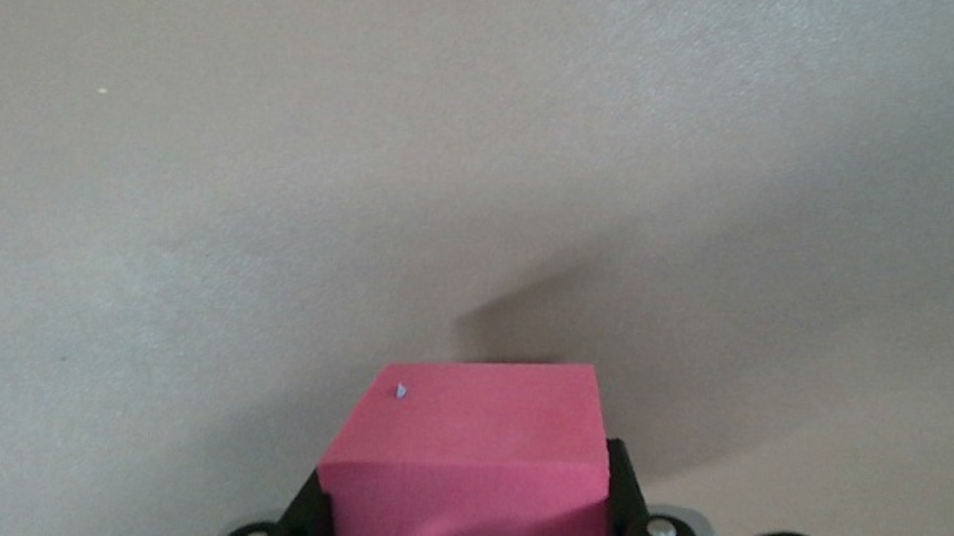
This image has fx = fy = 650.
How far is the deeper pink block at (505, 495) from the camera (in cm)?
13.3
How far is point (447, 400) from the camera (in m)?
0.16
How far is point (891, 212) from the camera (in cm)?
20.0
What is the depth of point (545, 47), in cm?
19.7
